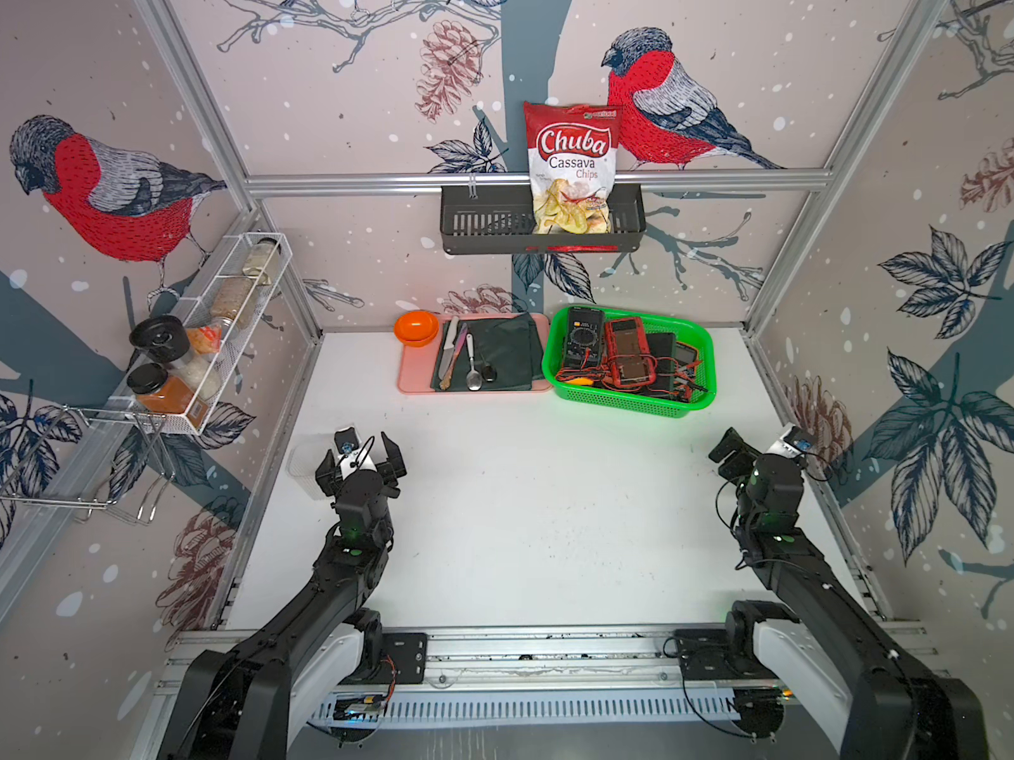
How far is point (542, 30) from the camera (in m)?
0.78
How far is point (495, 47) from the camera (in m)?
0.80
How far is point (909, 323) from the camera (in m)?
0.78
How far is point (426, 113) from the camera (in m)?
0.88
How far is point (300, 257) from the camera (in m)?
1.11
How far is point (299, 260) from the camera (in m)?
1.12
